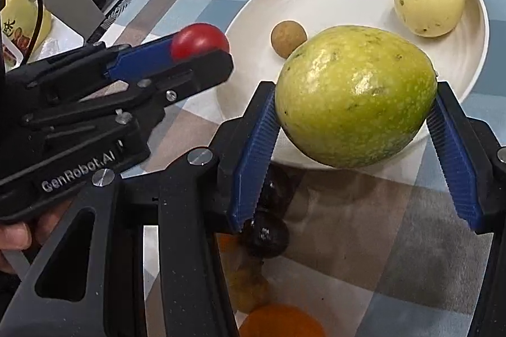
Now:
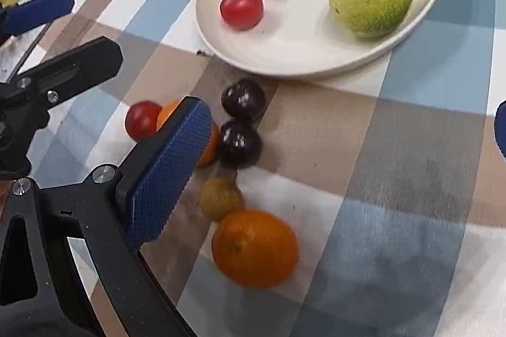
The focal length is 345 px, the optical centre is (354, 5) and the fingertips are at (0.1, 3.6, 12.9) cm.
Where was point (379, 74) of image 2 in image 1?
[415, 160]
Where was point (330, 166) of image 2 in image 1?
[361, 259]
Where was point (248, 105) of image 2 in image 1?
[273, 193]
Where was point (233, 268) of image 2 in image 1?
out of view
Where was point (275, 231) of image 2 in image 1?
[302, 326]
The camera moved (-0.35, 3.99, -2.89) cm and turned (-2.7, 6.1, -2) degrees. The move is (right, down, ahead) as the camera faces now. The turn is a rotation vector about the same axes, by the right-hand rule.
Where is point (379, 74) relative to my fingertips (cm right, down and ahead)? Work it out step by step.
Match in image 1: (415, 160)
Lens distortion: too large to triangulate
Depth by eye ≈ 23.4 cm
Right of the camera ≈ 1.8 cm
Down from the camera ≈ 4.8 cm
From the fingertips = (right, down, depth) - fingertips = (1.8, 4.8, 23.4) - (0.1, 3.6, 12.9) = (1.7, 1.2, 10.5) cm
If I closed now, would that point be between the fingertips? no
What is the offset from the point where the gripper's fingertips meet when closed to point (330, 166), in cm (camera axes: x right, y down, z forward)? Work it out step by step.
Match in image 1: (361, 259)
Lens distortion: too large to triangulate
Depth by eye ≈ 19.2 cm
Right of the camera ≈ -1.4 cm
Down from the camera ≈ 9.7 cm
From the fingertips = (right, down, depth) - fingertips = (-1.4, 9.7, 19.2) - (0.1, 3.6, 12.9) = (-1.5, 6.1, 6.3) cm
If I closed now, would that point be between the fingertips? no
